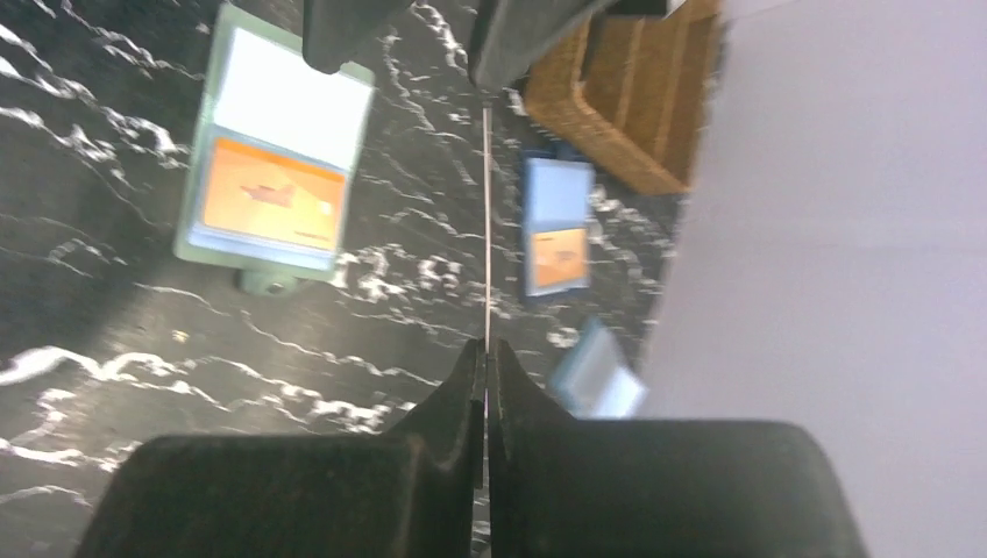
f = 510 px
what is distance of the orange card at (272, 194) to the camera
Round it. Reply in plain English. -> Measured from the camera, the orange card at (272, 194) is 33 cm away.
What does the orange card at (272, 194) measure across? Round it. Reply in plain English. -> A grasp on the orange card at (272, 194) requires a jaw opening of about 6 cm.
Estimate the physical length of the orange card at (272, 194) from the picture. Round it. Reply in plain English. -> The overall length of the orange card at (272, 194) works out to 8 cm.
